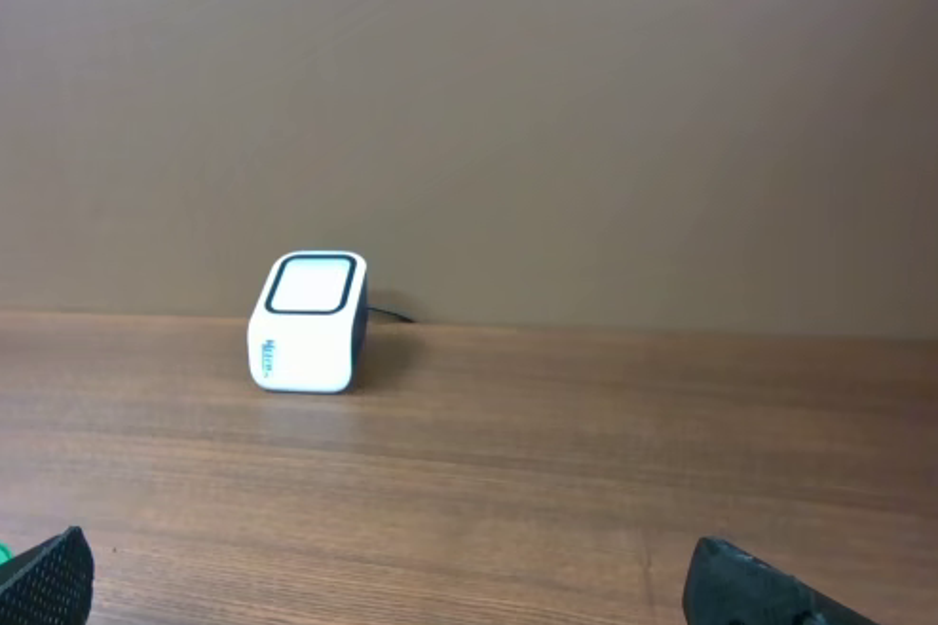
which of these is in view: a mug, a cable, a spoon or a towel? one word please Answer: cable
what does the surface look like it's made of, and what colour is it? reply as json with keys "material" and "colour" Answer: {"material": "wood", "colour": "brown"}
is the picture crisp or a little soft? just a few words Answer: a little soft
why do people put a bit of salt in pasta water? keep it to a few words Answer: to season the pasta
What is the projected distance from the fingertips to the scanner at (x=308, y=325) along the approach direction? Reply in plain English. Answer: About 39.7cm along the axis.
